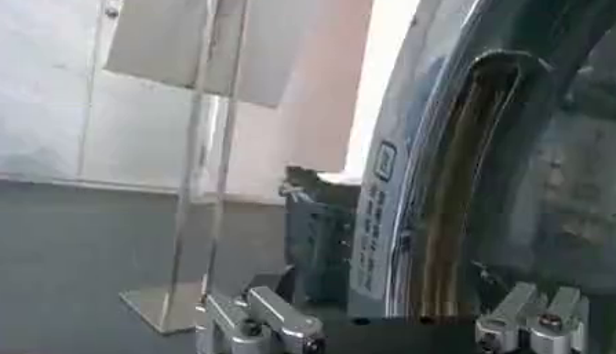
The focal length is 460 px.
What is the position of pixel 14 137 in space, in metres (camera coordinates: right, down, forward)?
(-1.684, -0.233, 2.855)

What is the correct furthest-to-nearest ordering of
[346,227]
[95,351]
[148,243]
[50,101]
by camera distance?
[50,101], [148,243], [346,227], [95,351]

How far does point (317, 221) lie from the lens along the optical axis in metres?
1.57

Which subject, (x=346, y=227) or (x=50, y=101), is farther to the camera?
(x=50, y=101)

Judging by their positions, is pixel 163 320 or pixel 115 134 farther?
pixel 115 134

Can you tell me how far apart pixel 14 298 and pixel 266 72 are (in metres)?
0.99

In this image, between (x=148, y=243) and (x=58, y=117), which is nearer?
(x=148, y=243)

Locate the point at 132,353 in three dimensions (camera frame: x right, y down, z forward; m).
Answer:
(-0.421, 0.429, 1.177)

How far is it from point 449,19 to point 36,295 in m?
1.51

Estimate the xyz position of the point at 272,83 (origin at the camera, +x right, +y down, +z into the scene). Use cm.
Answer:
(-12.1, -32.9, 162.7)

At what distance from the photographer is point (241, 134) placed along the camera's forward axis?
330.4 centimetres

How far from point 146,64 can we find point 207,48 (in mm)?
167

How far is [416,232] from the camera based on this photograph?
0.26m

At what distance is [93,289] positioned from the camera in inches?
59.67

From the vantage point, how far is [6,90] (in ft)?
9.14

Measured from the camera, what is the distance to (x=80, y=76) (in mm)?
2942

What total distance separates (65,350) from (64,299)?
0.980ft

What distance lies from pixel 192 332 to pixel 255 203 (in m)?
2.15

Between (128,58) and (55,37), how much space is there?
191.3cm

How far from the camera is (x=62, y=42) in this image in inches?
112.70

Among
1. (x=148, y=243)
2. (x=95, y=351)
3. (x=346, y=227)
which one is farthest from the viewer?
(x=148, y=243)

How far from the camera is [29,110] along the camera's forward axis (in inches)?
112.65

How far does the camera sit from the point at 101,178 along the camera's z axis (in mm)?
3092
